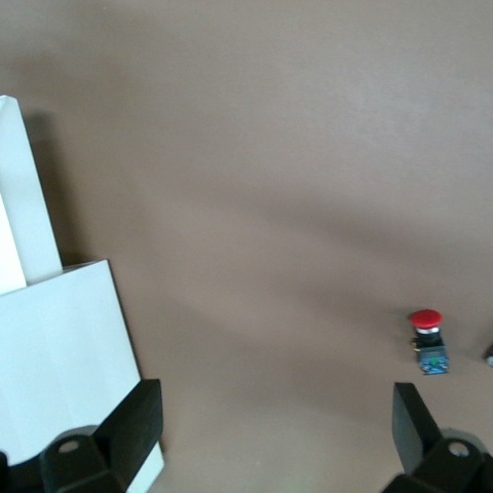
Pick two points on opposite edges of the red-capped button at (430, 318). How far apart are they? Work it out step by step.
True span ≈ 3.9 cm
Edge pixels: (410, 318), (442, 318)
Span in the image = 442 - 410 = 32 px
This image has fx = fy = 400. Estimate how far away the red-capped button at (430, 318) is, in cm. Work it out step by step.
Depth = focal length * true span / span in the image = 400 * 3.9 / 32 = 48.8 cm
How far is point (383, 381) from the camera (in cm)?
55.3
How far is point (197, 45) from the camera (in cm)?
49.7
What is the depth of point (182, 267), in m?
0.57
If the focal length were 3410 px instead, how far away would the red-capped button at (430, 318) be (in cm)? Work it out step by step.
Depth = focal length * true span / span in the image = 3410 * 3.9 / 32 = 415.6 cm
